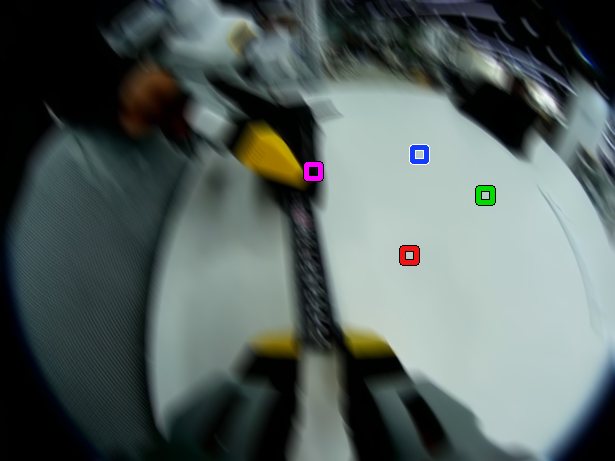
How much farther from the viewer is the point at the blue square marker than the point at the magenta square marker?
about 7.0 centimeters
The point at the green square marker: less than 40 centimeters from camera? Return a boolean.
true
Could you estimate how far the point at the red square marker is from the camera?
about 15.3 centimeters
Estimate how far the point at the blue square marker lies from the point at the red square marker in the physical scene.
about 16.2 centimeters
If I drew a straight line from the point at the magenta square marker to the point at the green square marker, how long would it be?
about 21.6 centimeters
